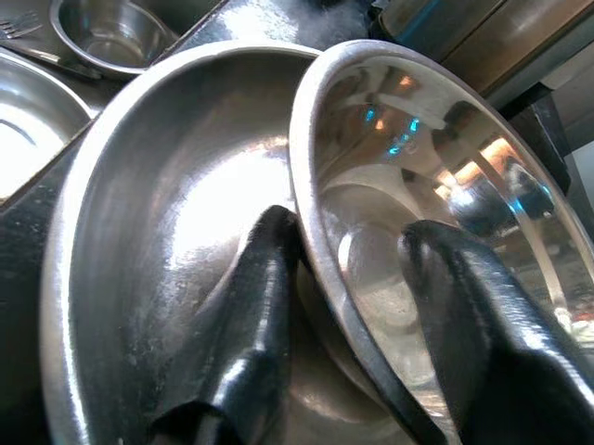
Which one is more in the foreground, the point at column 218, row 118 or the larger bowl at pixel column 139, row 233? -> The larger bowl at pixel column 139, row 233.
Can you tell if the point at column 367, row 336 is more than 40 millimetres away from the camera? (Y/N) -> Y.
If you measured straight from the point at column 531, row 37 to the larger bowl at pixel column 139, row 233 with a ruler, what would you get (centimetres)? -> 24.4 centimetres.
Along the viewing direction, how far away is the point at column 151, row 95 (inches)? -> 3.7 inches.
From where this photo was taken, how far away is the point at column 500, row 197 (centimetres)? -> 16.5 centimetres.
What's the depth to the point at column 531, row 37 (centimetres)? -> 21.9 centimetres.
